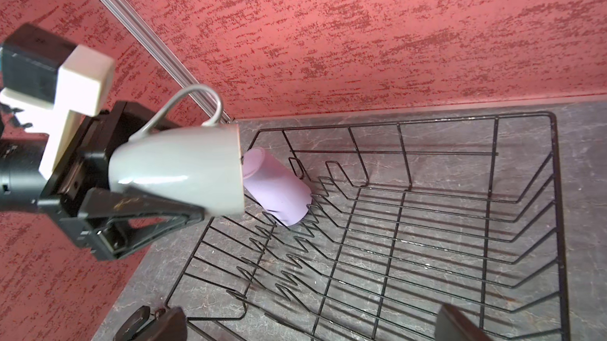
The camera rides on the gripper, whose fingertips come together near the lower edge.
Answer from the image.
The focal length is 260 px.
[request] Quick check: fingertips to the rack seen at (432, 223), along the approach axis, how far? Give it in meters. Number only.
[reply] 0.258
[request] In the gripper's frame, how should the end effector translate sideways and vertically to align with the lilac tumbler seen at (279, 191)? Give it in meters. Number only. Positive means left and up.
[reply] +0.049, -0.127
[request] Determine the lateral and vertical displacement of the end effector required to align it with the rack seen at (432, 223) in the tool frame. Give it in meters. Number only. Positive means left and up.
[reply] -0.184, -0.148
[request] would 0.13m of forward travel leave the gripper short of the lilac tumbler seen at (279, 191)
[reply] yes
